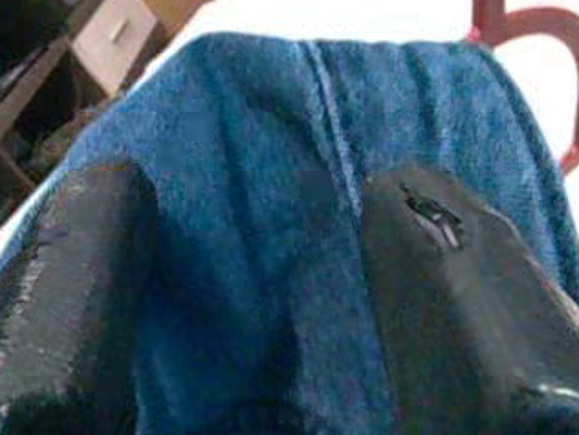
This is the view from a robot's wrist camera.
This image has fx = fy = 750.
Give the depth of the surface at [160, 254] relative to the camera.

approximately 11.1cm

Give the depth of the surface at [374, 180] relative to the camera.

approximately 9.9cm

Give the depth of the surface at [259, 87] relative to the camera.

approximately 11.7cm

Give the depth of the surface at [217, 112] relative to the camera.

approximately 11.6cm

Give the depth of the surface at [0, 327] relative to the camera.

approximately 6.3cm

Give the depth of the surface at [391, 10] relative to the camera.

approximately 57.5cm

